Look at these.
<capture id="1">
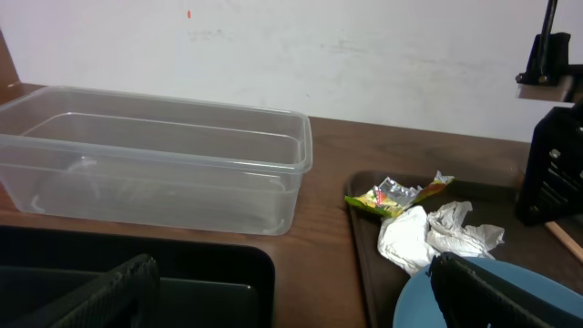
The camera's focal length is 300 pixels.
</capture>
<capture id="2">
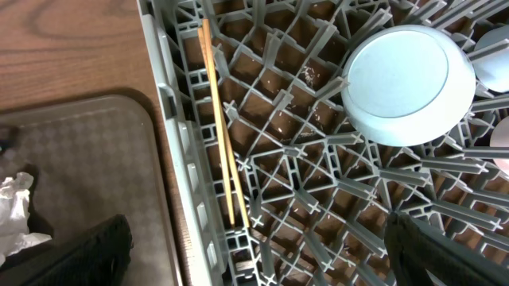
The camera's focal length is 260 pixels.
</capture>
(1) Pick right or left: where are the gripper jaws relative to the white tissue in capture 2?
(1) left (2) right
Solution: 2
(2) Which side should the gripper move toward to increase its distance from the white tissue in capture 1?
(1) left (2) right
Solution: 1
